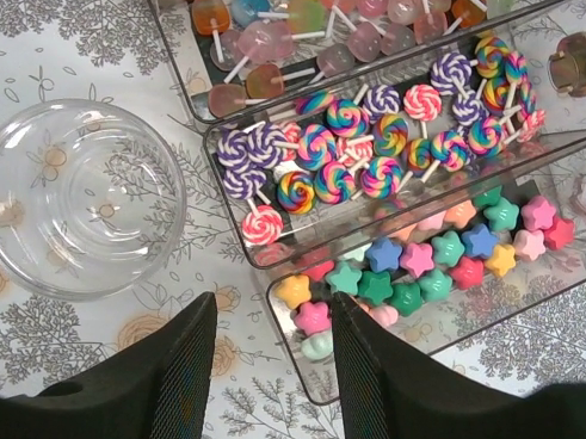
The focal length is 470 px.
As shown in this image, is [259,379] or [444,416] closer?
[444,416]

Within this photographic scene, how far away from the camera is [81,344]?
0.930 feet

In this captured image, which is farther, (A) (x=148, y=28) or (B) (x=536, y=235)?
(B) (x=536, y=235)

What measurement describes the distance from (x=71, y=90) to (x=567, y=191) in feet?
1.070

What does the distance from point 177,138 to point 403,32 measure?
157 millimetres

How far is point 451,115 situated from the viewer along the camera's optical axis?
0.320m

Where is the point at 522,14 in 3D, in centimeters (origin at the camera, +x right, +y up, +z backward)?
(12.4, 11.0, -26.1)

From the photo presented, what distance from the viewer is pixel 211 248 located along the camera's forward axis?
29.6 cm

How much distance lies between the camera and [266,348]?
308 mm

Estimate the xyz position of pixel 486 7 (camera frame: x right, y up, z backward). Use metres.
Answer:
(0.123, 0.135, -0.308)

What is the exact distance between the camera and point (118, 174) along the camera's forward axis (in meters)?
0.281

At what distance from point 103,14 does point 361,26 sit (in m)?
0.154

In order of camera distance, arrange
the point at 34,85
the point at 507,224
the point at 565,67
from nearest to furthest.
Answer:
1. the point at 34,85
2. the point at 565,67
3. the point at 507,224

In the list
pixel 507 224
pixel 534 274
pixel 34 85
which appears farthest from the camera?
pixel 534 274

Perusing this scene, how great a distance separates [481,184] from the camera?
0.264 meters

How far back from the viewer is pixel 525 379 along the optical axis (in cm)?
35.0

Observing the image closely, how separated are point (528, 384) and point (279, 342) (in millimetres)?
195

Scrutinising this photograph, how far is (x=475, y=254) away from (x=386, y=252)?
0.208ft

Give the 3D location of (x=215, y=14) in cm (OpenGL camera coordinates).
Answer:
(-4.5, 11.9, -27.7)

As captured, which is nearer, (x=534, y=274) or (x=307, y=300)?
(x=307, y=300)

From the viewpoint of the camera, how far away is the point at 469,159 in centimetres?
32.0

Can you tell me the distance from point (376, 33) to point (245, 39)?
8.3 centimetres

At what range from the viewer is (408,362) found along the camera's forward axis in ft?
0.295
